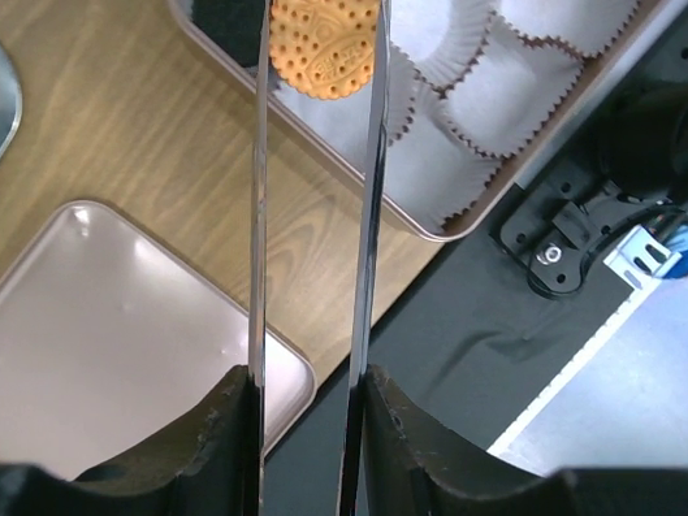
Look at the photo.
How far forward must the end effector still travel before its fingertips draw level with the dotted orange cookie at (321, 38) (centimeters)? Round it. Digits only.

13

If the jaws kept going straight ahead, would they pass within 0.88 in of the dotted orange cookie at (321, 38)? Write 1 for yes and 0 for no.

0

